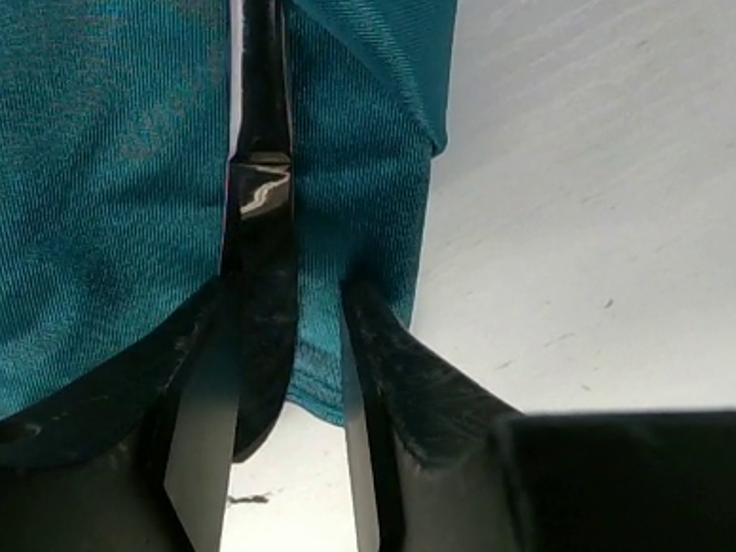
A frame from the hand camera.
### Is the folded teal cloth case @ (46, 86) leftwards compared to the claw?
yes

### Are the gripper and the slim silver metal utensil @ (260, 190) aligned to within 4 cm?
yes

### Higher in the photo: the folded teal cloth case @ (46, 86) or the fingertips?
the folded teal cloth case @ (46, 86)

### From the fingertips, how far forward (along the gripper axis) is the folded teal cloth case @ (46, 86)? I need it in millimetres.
14 mm

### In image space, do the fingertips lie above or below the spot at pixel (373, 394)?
above

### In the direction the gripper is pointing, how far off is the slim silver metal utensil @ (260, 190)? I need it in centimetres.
0.9 cm

